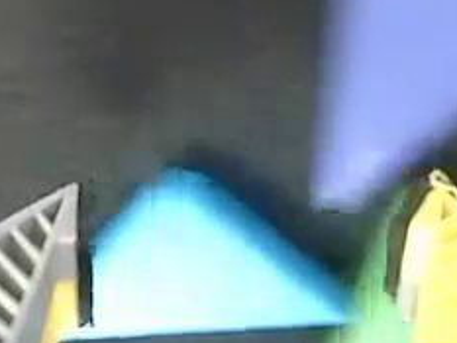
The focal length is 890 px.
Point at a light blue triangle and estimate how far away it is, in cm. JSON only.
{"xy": [187, 263], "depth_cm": 12.7}
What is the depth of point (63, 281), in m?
0.111
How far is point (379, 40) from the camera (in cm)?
11.6
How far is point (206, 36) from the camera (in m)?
0.125
